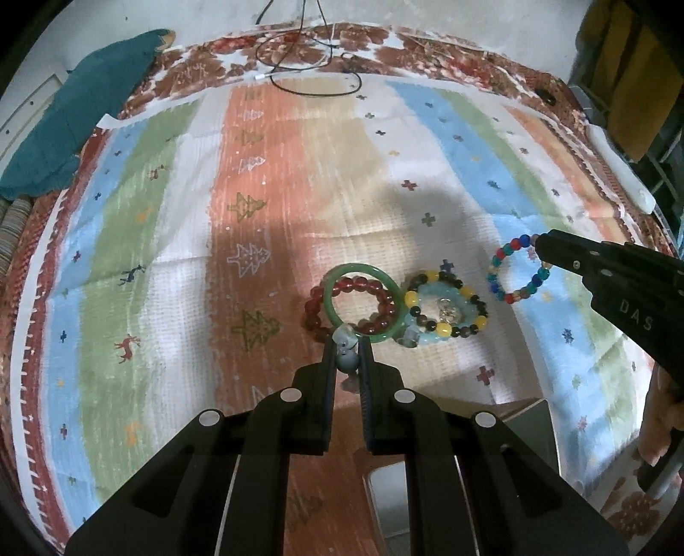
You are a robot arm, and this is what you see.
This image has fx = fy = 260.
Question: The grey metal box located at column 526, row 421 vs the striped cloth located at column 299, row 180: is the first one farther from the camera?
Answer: no

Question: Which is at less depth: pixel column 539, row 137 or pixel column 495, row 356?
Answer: pixel column 495, row 356

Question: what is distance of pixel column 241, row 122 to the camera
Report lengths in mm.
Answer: 323 mm

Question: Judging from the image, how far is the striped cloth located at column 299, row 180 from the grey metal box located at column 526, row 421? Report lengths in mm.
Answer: 314 mm

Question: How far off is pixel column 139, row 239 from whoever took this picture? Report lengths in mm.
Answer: 227 mm

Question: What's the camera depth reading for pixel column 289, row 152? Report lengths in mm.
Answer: 300 mm

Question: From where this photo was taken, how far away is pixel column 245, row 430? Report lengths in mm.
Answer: 65 mm

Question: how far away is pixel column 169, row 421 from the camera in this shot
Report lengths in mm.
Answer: 157 mm

